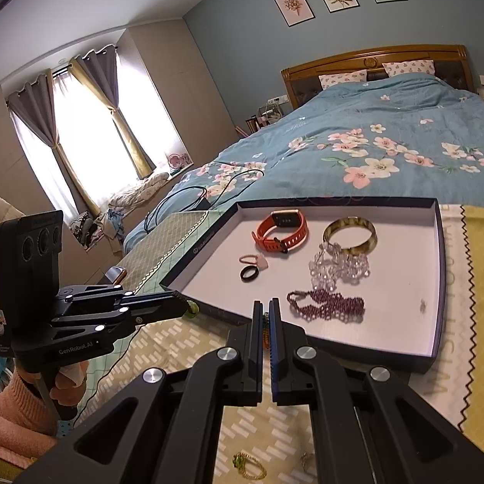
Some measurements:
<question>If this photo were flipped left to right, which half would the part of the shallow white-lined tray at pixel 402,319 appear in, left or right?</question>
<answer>left</answer>
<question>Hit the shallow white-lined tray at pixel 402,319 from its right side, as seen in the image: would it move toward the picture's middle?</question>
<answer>yes</answer>
